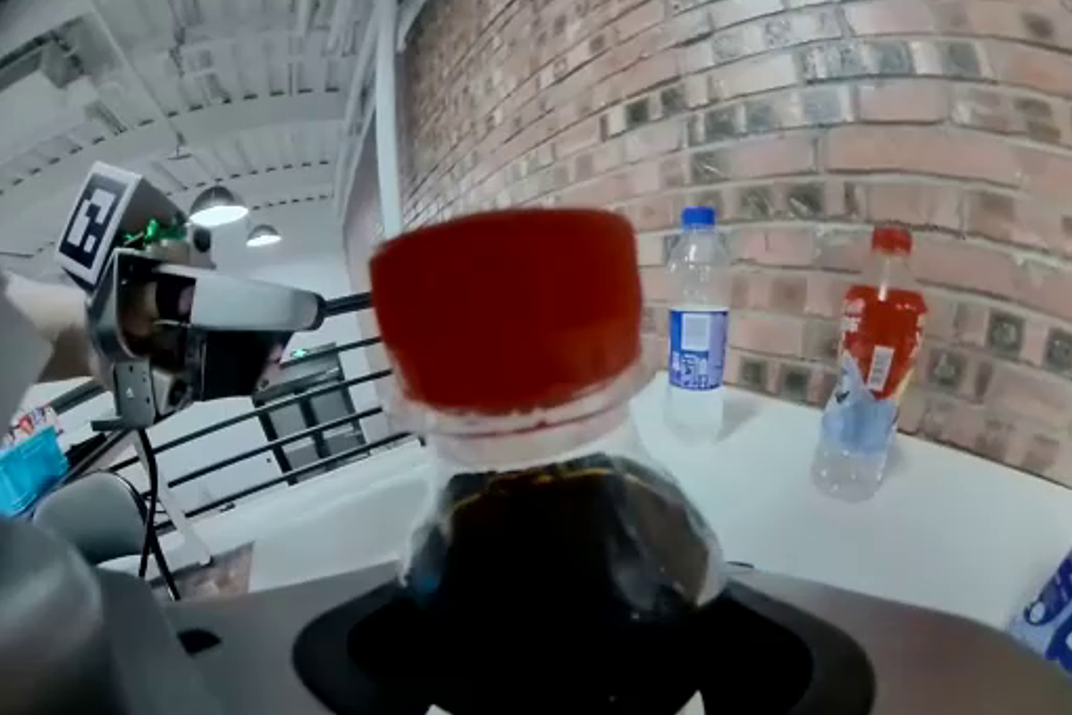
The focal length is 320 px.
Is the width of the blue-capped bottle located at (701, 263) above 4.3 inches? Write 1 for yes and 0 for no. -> 0
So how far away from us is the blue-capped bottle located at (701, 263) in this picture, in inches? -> 10.5 inches.
